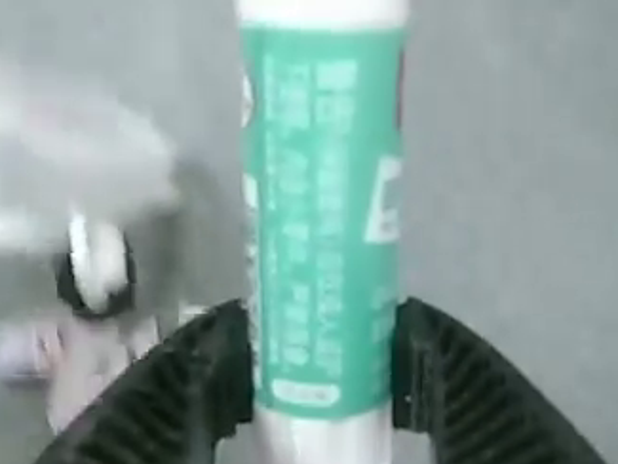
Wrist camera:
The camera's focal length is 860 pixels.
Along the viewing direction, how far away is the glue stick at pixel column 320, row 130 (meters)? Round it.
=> 0.11
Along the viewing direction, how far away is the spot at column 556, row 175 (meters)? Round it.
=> 0.40
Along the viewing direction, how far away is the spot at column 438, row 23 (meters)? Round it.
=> 0.41
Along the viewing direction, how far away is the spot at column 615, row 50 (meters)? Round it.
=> 0.43
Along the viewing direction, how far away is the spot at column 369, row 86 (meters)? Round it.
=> 0.11
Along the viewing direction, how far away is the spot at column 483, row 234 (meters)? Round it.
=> 0.38
